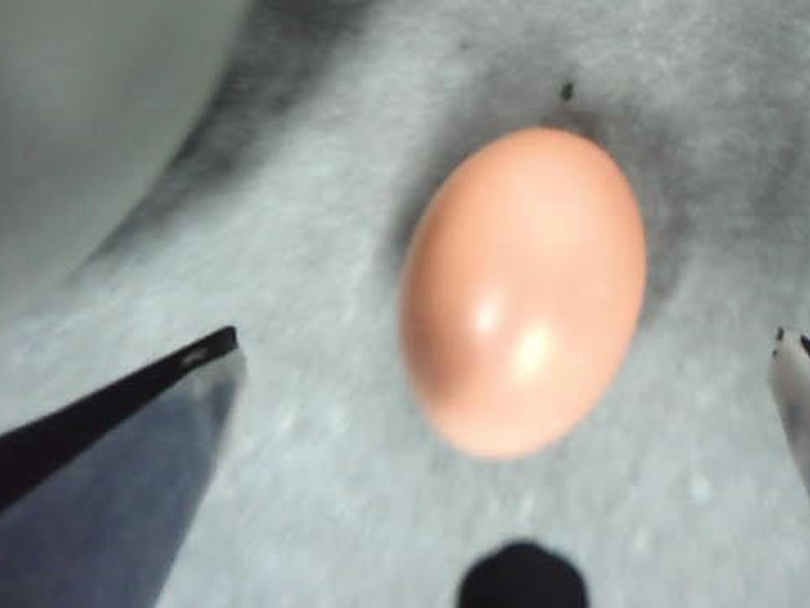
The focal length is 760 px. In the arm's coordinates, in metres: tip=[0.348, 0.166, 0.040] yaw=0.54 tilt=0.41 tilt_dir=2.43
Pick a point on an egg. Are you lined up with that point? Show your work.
Egg: at (525, 293)
Going straight down, the gripper lands at: (510, 347)
Gap right in the image ≈ 0.003 m
Gap up in the image ≈ 0.010 m
Image right, in the arm's axes = (cos(yaw), sin(yaw)) = (cos(0.54), sin(0.54)) = (0.858, 0.514)
Image up, in the arm's axes = (-sin(yaw), cos(yaw)) = (-0.514, 0.858)
Move = gap right * image right + gap up * image up = 0.003 * (0.858, 0.514) + 0.010 * (-0.514, 0.858) = (-0.003, 0.010) m
New position = tip + move = (0.348, 0.166) + (-0.003, 0.010) = (0.345, 0.176) m
Length of the move = sqrt((-0.003)^2 + 0.010^2) = 0.010 m
Lined up (within 0.02 m)? 0.010 < 0.02, so yes
